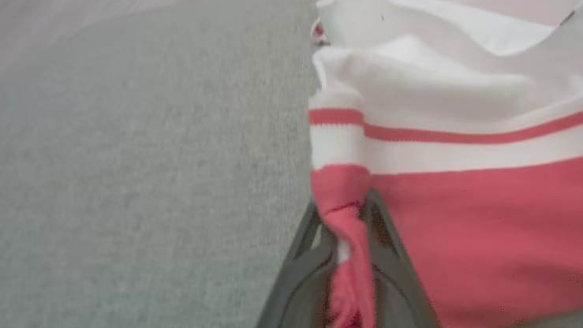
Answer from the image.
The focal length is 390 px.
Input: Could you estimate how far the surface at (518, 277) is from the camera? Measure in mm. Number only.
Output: 84
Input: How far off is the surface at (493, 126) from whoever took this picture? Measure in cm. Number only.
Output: 10.8
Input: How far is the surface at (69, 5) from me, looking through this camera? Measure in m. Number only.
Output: 1.312
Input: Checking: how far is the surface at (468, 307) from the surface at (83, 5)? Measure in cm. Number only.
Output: 148.8
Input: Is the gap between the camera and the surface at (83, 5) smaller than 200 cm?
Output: yes
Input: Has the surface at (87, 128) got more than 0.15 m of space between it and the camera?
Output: yes
